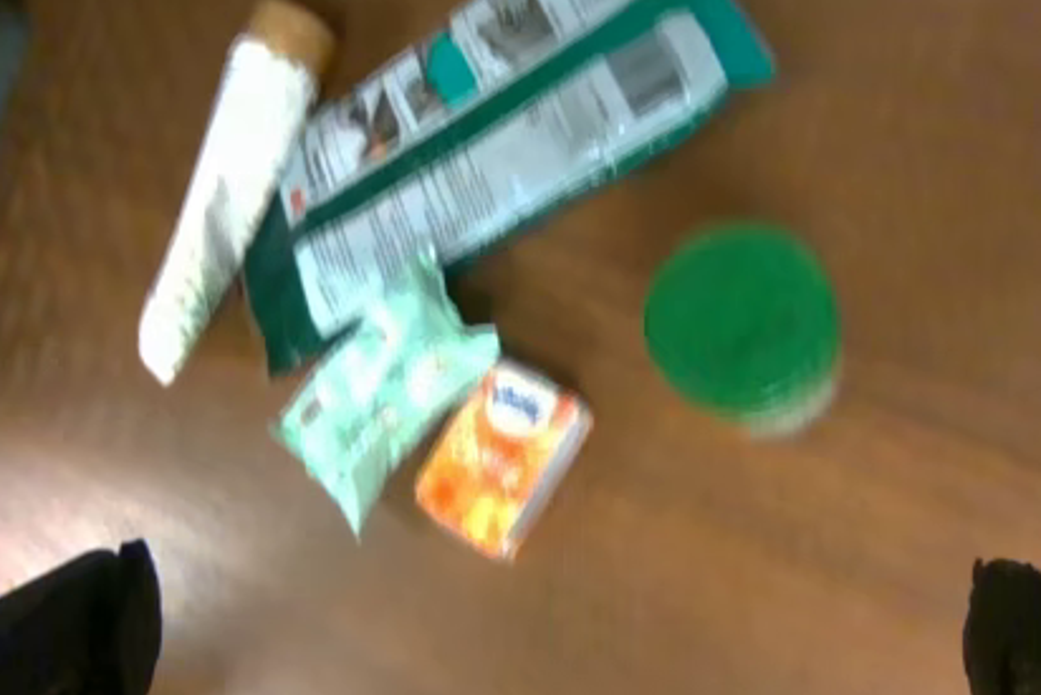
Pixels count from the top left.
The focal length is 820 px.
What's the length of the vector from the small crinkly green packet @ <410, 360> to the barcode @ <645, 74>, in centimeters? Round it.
~17 cm
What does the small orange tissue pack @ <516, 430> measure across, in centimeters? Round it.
~6 cm
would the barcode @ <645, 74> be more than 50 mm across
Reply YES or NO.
NO
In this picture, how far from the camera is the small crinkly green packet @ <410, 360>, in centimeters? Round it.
~37 cm
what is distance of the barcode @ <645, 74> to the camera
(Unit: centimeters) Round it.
~39 cm
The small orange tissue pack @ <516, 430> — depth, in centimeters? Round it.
~36 cm
